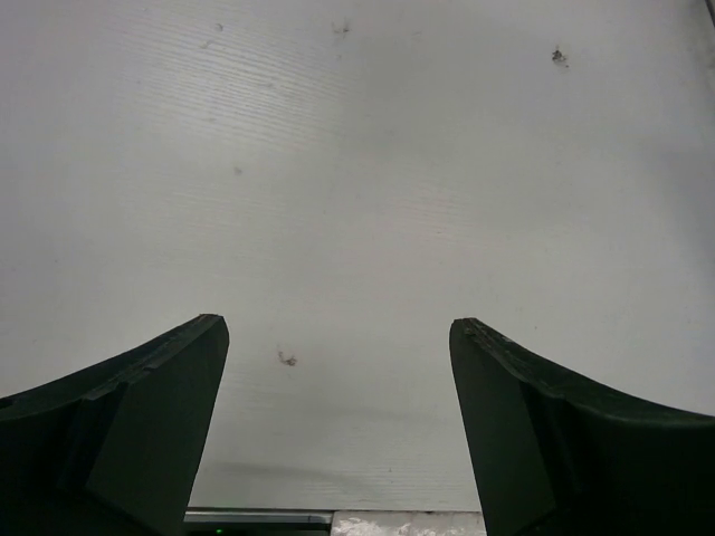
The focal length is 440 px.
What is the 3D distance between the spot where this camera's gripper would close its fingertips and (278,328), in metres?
0.23

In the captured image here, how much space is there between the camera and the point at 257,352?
0.36 m

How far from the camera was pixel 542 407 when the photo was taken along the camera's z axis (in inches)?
3.18

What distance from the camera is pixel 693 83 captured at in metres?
0.41

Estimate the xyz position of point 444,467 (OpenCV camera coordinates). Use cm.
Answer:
(8.7, 18.5, 41.8)

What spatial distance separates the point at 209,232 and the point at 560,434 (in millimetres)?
313

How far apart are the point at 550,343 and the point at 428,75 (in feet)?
0.89

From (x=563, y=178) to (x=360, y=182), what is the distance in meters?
0.19

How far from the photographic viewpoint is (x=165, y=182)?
0.33 meters

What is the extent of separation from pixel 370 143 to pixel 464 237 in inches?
4.57

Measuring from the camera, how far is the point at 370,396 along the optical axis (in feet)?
1.28

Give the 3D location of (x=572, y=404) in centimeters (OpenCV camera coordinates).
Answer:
(3.8, 2.2, 7.4)

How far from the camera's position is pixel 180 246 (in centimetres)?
34.0

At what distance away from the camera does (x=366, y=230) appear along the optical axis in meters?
0.37

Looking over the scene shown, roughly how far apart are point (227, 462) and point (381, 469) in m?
0.14

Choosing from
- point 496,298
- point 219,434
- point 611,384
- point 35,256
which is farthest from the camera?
point 611,384

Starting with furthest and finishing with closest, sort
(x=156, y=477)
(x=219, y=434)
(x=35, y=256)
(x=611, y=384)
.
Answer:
(x=611, y=384) → (x=219, y=434) → (x=35, y=256) → (x=156, y=477)

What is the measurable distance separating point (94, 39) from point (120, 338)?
22.2cm

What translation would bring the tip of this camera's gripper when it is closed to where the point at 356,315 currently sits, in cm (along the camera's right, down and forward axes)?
(0.9, 1.8, 22.8)

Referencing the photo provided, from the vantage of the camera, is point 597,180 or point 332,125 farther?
point 597,180

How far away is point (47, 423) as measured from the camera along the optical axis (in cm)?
6.2

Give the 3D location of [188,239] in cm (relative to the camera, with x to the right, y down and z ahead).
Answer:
(-12.9, -2.8, 34.1)

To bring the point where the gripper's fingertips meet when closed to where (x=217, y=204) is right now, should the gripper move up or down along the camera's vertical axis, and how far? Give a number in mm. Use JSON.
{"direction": "up", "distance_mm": 72}

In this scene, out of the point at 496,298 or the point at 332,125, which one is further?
the point at 496,298

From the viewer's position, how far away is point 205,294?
1.147ft

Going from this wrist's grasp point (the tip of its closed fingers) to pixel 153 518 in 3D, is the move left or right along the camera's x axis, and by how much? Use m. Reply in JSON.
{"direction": "left", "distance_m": 0.039}
